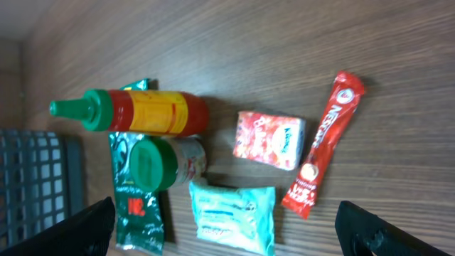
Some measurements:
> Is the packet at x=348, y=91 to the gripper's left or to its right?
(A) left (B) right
(B)
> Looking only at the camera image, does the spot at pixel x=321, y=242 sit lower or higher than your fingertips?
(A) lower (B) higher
(A)
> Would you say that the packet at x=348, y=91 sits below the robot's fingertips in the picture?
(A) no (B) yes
(A)
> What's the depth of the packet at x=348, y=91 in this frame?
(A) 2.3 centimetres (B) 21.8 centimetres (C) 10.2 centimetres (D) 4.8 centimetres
(B)
